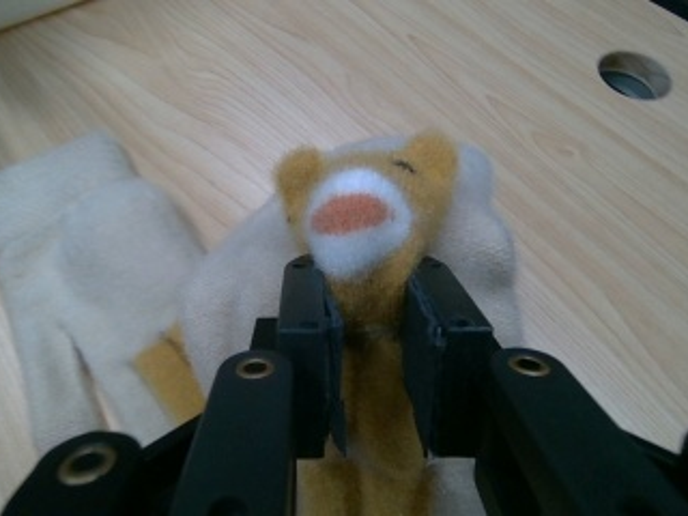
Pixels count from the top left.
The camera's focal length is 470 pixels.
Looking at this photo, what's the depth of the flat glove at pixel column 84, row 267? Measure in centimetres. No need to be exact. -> 22 centimetres
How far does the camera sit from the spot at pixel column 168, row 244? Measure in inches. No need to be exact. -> 9 inches
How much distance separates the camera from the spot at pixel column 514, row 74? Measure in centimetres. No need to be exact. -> 32 centimetres
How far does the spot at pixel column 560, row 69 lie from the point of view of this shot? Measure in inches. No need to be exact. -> 13 inches
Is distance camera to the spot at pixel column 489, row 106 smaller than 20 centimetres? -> no
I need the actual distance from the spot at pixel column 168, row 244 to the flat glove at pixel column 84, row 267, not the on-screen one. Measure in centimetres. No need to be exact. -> 4 centimetres
